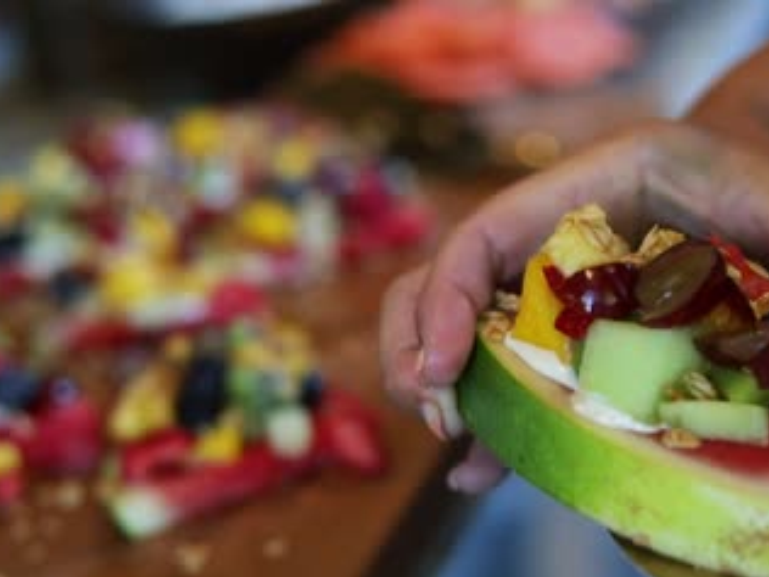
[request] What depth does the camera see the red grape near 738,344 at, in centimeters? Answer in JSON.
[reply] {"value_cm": 55}
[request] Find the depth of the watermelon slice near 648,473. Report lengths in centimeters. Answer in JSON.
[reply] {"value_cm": 54}
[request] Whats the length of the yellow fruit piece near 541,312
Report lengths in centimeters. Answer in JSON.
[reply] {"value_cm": 3}
